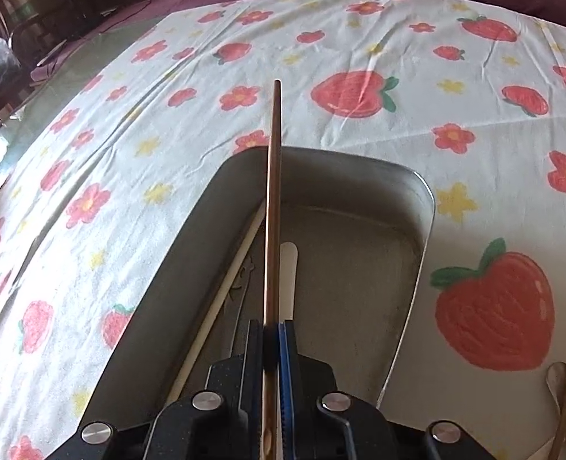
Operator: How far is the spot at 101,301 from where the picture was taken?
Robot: Roughly 23.6 centimetres
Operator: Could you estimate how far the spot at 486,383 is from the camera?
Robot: Roughly 15.1 centimetres
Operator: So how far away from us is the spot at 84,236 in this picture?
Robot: Roughly 28.0 centimetres
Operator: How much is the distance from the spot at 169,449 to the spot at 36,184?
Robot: Roughly 42.7 centimetres
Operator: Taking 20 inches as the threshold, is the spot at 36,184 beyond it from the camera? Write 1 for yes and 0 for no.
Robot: 0
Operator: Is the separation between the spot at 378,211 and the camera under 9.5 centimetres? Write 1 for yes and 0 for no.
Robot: 0
